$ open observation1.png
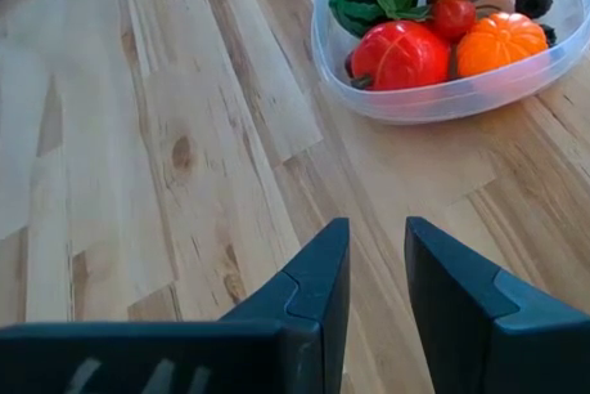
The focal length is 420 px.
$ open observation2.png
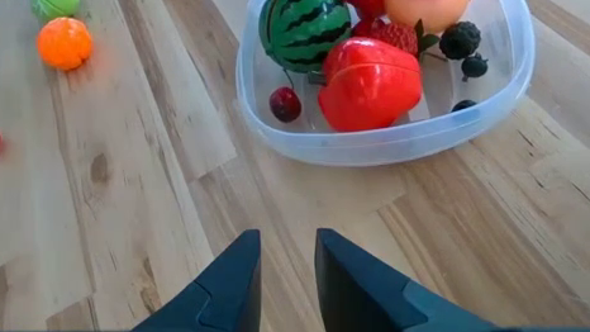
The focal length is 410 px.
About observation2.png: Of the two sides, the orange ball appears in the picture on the left.
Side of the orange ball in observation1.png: right.
